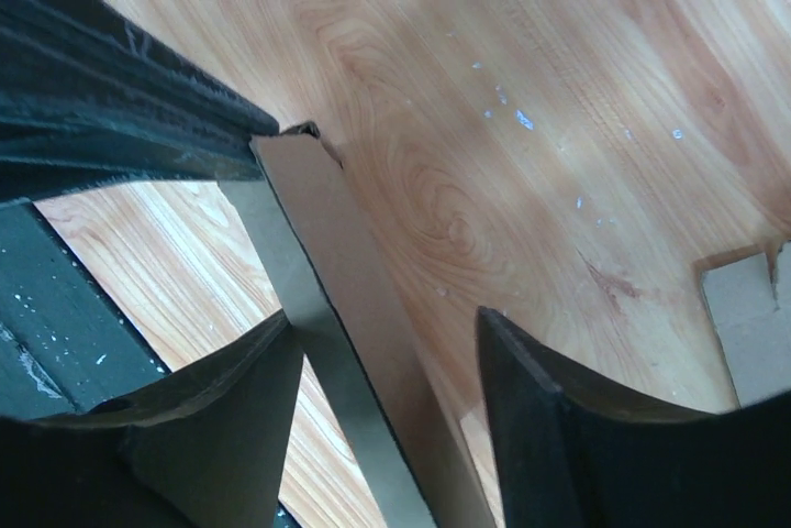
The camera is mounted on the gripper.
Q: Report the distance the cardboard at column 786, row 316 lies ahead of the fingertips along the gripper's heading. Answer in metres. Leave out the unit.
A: 0.014
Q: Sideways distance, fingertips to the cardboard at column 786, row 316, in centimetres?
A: 15.2 to the right
